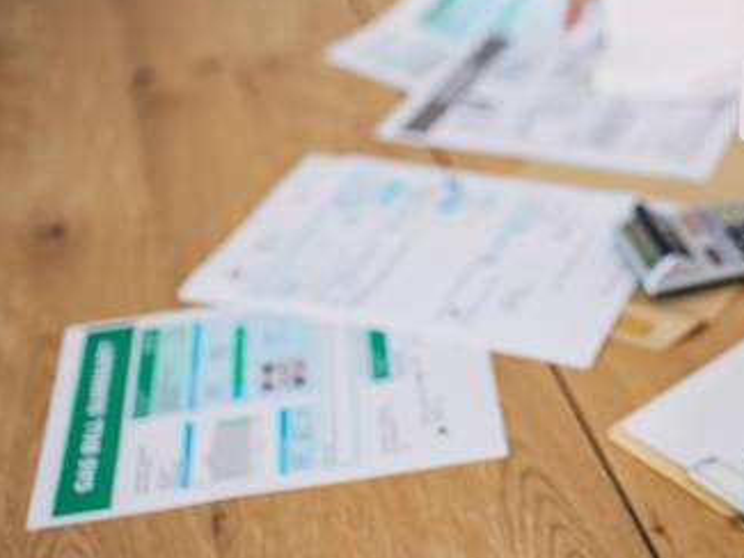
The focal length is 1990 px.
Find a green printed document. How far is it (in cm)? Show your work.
Position in the image: (248, 412)
Endpoints: (46, 426), (495, 389)
Apparent size = √((495 − 46)² + (426 − 389)²) = 451 px
Real size ≈ 26.9 cm
Distance = focal length × real size / apparent size = 1990 × 26.9 / 451 = 118.7 cm
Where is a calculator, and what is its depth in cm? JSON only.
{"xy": [717, 243], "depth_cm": 130.0}
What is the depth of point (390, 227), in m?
1.343
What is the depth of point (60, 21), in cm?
166.7
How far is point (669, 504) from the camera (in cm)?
112.8
